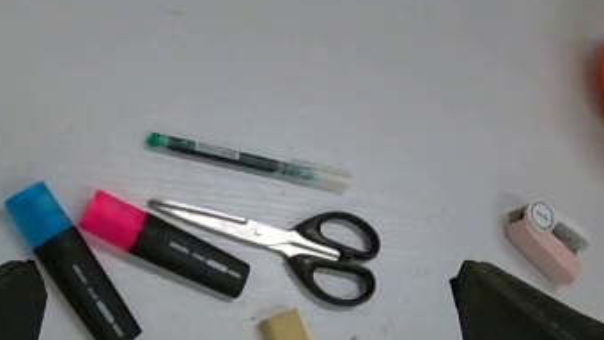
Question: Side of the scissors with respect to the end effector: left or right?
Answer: right

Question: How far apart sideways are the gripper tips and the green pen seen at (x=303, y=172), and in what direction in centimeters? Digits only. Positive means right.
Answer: +2.5

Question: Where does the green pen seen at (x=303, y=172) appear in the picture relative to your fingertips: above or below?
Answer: Above

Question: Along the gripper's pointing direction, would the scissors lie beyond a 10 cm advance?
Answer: Yes

